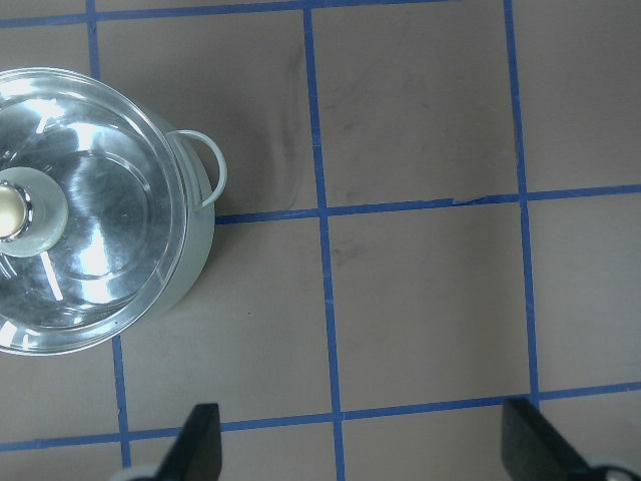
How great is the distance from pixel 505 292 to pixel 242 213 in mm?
320

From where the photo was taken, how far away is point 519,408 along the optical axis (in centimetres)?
13.5

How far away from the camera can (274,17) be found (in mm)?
524

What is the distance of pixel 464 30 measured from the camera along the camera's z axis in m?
0.536

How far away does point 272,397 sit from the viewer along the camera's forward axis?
0.535m

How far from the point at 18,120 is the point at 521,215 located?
534 mm

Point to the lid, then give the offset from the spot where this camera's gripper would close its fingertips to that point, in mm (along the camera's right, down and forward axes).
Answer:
(101, 231), offset (-245, -66, 323)

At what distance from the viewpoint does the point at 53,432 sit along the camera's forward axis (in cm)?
52.2

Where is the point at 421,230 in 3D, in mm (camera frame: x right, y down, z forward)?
(110, -7, 539)

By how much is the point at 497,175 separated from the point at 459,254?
0.334 feet

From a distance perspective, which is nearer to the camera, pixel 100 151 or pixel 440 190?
pixel 100 151

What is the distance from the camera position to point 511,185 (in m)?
0.544

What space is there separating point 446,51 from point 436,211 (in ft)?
0.610

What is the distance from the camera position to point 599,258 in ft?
1.810

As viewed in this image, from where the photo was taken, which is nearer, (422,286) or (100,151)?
(100,151)

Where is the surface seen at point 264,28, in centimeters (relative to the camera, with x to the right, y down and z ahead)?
(-7.0, -23.6, 52.4)

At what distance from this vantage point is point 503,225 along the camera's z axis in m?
0.545
